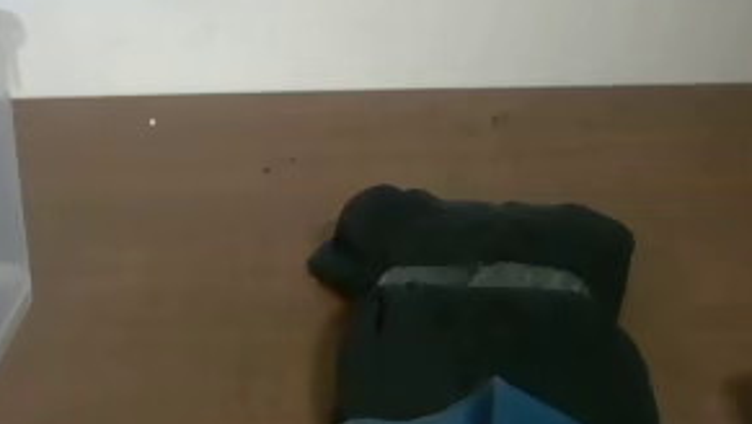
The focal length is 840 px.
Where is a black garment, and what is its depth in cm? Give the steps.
Pixel: (404, 228)
Endpoints: (331, 237), (627, 266)
Size in the image = sqrt((627 - 331)^2 + (266 - 237)^2) = 297 px
Physical size: about 13.8 cm
Depth = focal length * physical size / size in the image = 840 * 13.8 / 297 = 39.0 cm
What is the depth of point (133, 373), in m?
0.368
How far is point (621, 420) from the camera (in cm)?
29.2
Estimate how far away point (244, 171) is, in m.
0.524
